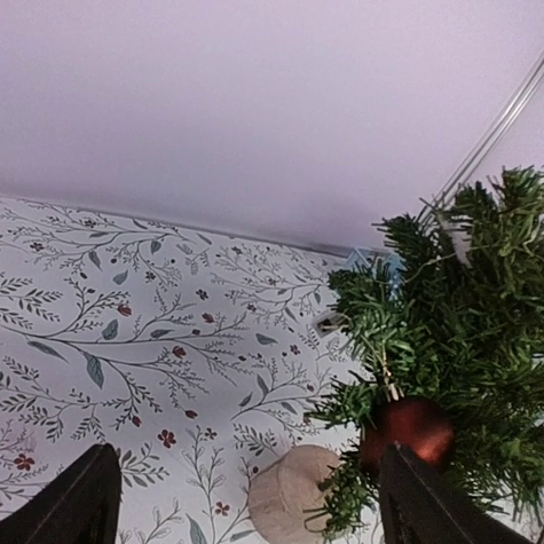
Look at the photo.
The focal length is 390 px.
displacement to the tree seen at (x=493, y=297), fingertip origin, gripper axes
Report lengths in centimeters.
right 11.8, then up 0.4, then forward 8.1
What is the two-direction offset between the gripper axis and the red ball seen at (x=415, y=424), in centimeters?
right 7.6, then down 4.5
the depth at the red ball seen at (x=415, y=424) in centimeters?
15.9
